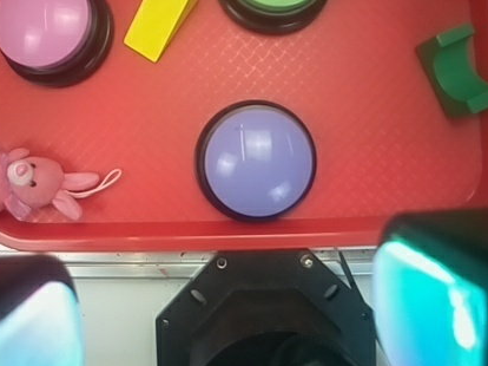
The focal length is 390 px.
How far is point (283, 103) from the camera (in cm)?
28.7
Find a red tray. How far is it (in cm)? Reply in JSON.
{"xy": [364, 144], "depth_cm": 28.5}
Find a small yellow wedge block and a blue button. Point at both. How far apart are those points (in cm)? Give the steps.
Small yellow wedge block: pixel (162, 12), depth ≈ 27.5 cm
Blue button: pixel (257, 161), depth ≈ 24.7 cm
Offset in the image plane ≈ 12.3 cm
Depth offset = 27.5 - 24.7 = 2.8 cm
Straight-line distance = √(offset in the image plane² + depth offset²) = √(12.3² + 2.8²) = 12.6 cm
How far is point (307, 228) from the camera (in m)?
0.274
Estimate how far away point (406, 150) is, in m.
0.285
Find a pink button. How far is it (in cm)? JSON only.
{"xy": [44, 21], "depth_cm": 26.0}
